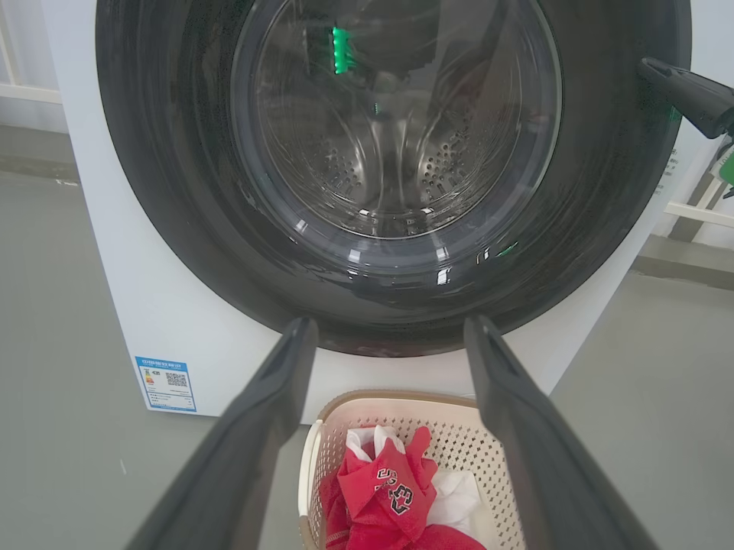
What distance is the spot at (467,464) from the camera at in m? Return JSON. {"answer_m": 0.520}
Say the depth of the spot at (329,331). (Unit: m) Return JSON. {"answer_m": 0.417}
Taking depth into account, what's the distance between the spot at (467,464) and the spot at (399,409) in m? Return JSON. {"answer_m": 0.133}
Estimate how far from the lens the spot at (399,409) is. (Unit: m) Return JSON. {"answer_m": 0.497}
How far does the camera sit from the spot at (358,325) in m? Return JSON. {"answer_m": 0.413}
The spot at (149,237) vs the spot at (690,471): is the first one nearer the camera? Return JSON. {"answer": true}
